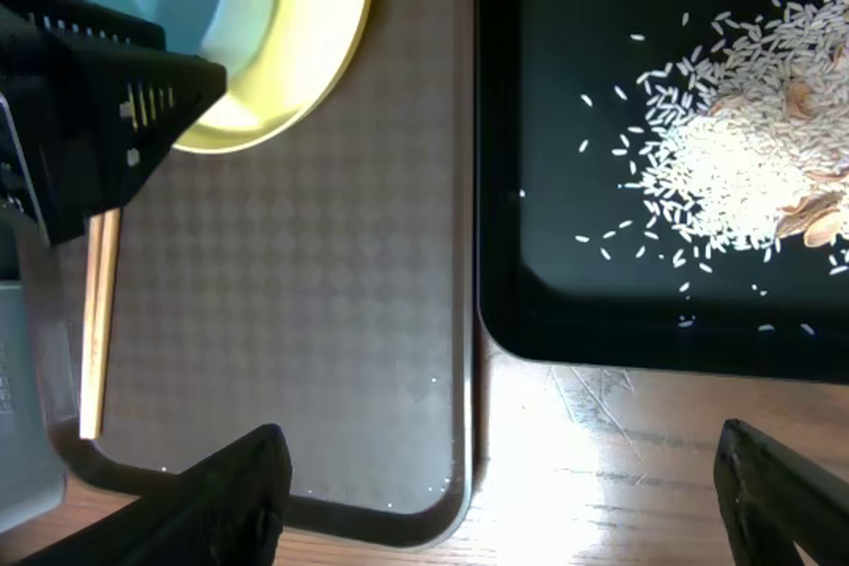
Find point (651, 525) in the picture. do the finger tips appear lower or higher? Higher.
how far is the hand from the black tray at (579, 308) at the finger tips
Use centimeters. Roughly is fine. 16 centimeters.
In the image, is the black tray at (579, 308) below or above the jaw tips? Above.
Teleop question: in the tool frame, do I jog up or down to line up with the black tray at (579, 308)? Down.
